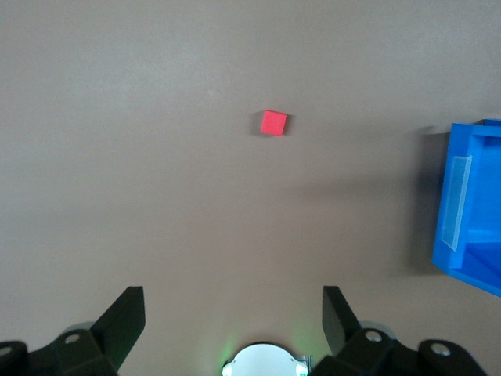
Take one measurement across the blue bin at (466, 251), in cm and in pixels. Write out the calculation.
True size: about 24.2 cm
Edge pixels: (466, 124), (466, 282)
Size in the image = 282 - 124 = 158 px
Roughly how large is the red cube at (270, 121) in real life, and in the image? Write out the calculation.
True size: about 3.6 cm
Edge pixels: (262, 120), (284, 125)
Size in the image = sqrt((284 - 262)^2 + (125 - 120)^2) = 23 px
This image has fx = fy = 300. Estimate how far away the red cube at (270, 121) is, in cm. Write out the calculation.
Depth = focal length * true size / size in the image = 300 * 3.6 / 23 = 47.0 cm
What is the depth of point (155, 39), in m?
0.48
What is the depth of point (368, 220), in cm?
54.9
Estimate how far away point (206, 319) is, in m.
0.64
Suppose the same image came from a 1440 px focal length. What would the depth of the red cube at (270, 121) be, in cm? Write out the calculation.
Depth = focal length * true size / size in the image = 1440 * 3.6 / 23 = 225.4 cm
